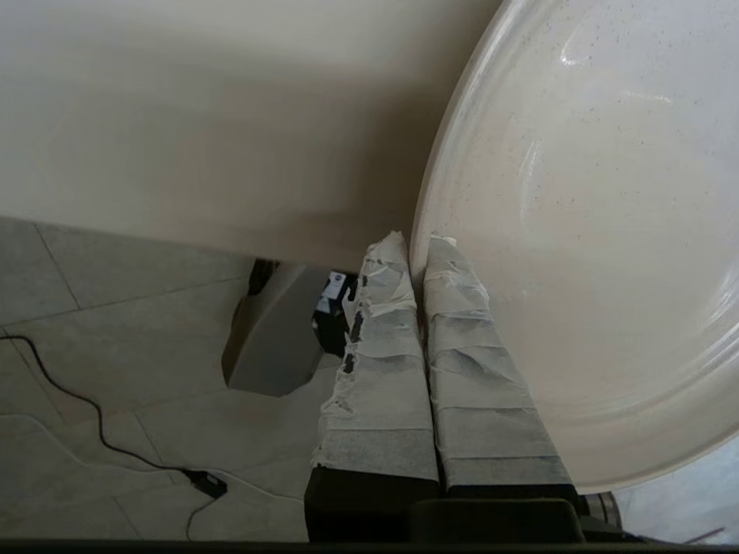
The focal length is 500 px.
Q: The plate at (649, 231) — depth in cm? Reply in plain English.
A: I'd say 16 cm.
Q: Using depth, how far is point (169, 515) from the plate at (649, 231) in cm? Reply in plain English.
A: Best guess: 191 cm.
Q: Estimate the real-world distance between point (262, 461) and point (56, 508). Give it in cm. Reply in plain English.
A: Around 67 cm.
